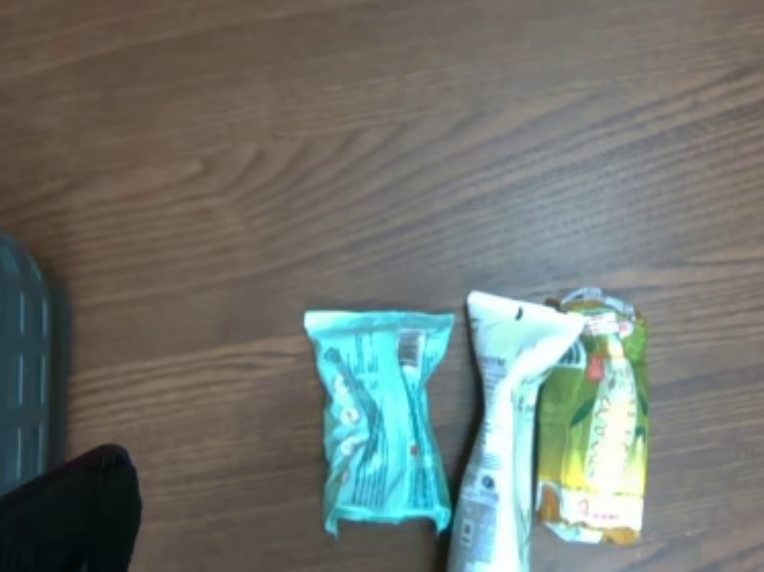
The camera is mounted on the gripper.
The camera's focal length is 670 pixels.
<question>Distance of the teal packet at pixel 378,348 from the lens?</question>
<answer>379 mm</answer>
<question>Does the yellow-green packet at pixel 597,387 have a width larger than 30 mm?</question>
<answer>Yes</answer>
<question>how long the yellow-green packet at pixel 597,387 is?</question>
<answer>138 mm</answer>
